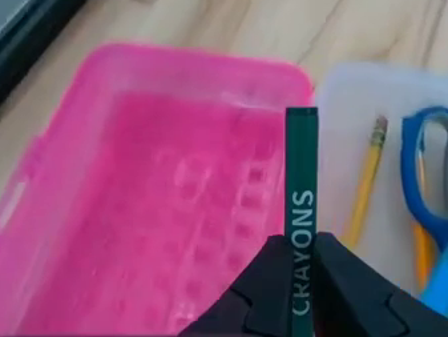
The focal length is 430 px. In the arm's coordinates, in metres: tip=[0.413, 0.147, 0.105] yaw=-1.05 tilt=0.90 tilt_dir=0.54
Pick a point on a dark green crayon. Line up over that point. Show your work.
Dark green crayon: pixel (299, 225)
Where the gripper would land: (304, 256)
Gap right in the picture ≈ -0.002 m
Gap up in the picture ≈ 0.001 m
Picture right, in the arm's axes = (cos(yaw), sin(yaw)) = (cos(-1.05), sin(-1.05)) = (0.498, -0.867)
Picture up, in the arm's axes = (-sin(yaw), cos(yaw)) = (0.867, 0.498)
Move = gap right × picture right + gap up × picture up = -0.002 × (0.498, -0.867) + 0.001 × (0.867, 0.498) = (0.000, 0.002) m
Goal = tip + move = (0.413, 0.147) + (0.000, 0.002) = (0.413, 0.149) m
Distance to move = √(0.000² + 0.002²) = 0.002 m
Already lined up (within 0.02 m)? 0.002 < 0.02, so yes
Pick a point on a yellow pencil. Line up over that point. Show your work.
Yellow pencil: pixel (366, 184)
Where the gripper would land: (304, 256)
Gap right in the picture ≈ 0.040 m
Gap up in the picture ≈ 0.074 m
Picture right, in the arm's axes = (cos(yaw), sin(yaw)) = (cos(-1.05), sin(-1.05)) = (0.498, -0.867)
Picture up, in the arm's axes = (-sin(yaw), cos(yaw)) = (0.867, 0.498)
Move = gap right × picture right + gap up × picture up = 0.040 × (0.498, -0.867) + 0.074 × (0.867, 0.498) = (0.084, 0.002) m
Goal = tip + move = (0.413, 0.147) + (0.084, 0.002) = (0.497, 0.149) m
Distance to move = √(0.084² + 0.002²) = 0.084 m
Already lined up (within 0.02 m)? 0.084 ≥ 0.02, so no
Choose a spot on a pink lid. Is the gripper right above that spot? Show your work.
Pink lid: pixel (162, 197)
Where the gripper would land: (304, 256)
Gap right in the picture ≈ -0.067 m
Gap up in the picture ≈ 0.072 m
Picture right, in the arm's axes = (cos(yaw), sin(yaw)) = (cos(-1.05), sin(-1.05)) = (0.498, -0.867)
Picture up, in the arm's axes = (-sin(yaw), cos(yaw)) = (0.867, 0.498)
Move = gap right × picture right + gap up × picture up = -0.067 × (0.498, -0.867) + 0.072 × (0.867, 0.498) = (0.029, 0.094) m
Goal = tip + move = (0.413, 0.147) + (0.029, 0.094) = (0.442, 0.241) m
Distance to move = √(0.029² + 0.094²) = 0.098 m
Lined up (within 0.02 m)? 0.098 ≥ 0.02, so no
